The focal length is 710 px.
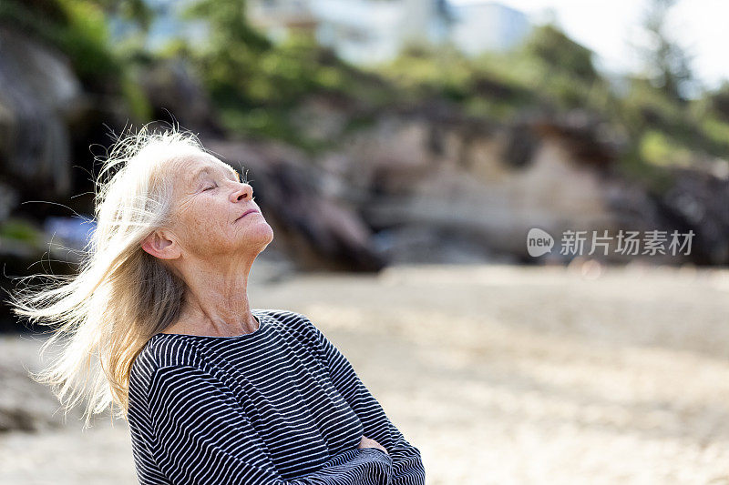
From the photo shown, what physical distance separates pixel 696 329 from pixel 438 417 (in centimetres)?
540

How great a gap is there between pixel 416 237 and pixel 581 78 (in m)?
14.9

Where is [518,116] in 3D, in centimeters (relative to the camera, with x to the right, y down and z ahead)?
(551, -452, 2567)

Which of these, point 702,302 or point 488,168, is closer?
point 702,302

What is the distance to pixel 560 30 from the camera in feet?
114

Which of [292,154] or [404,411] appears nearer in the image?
[404,411]

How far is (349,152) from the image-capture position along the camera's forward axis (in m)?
24.4

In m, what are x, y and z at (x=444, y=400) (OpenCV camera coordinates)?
(0.68, 1.35, 6.07)

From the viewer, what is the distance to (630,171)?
83.1 ft

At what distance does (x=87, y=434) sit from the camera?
449 centimetres

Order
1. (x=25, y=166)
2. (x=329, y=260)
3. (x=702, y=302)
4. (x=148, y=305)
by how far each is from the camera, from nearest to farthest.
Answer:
(x=148, y=305)
(x=25, y=166)
(x=702, y=302)
(x=329, y=260)

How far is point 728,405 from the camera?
19.3 feet

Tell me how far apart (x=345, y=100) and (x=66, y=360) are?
2455 cm

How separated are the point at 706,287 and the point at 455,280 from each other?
4821 mm

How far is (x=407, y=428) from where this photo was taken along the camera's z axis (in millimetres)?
5266

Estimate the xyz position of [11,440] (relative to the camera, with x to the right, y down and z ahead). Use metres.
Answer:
(-1.99, 1.12, 4.03)

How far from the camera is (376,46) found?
149 feet

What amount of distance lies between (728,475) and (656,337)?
536 cm

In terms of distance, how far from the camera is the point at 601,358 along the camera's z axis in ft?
25.8

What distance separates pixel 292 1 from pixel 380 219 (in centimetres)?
2158

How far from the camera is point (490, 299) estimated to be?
37.7 ft

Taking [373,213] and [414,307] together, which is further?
[373,213]

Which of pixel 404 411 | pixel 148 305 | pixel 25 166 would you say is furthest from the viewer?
pixel 25 166
